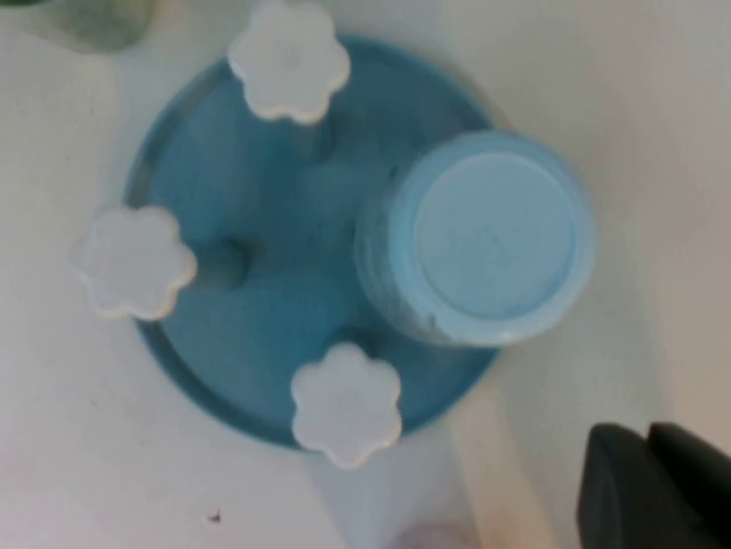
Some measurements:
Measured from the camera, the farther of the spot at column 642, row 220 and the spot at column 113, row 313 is the spot at column 642, row 220.
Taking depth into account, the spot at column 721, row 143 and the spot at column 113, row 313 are 28.8cm apart.
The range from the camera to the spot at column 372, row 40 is 32.4cm.
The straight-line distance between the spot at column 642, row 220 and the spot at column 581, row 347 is 6.7cm.
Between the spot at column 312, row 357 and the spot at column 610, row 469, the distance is 23.8cm.
